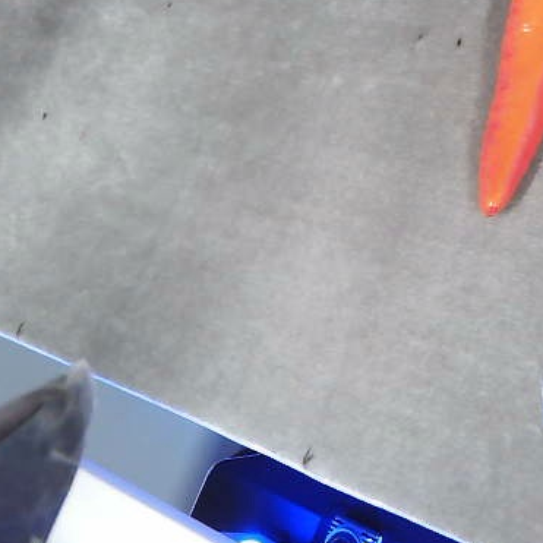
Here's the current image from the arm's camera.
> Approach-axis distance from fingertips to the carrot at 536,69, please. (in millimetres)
231 millimeters
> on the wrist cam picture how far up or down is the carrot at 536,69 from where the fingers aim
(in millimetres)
up 41 millimeters
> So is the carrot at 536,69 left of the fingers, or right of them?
right
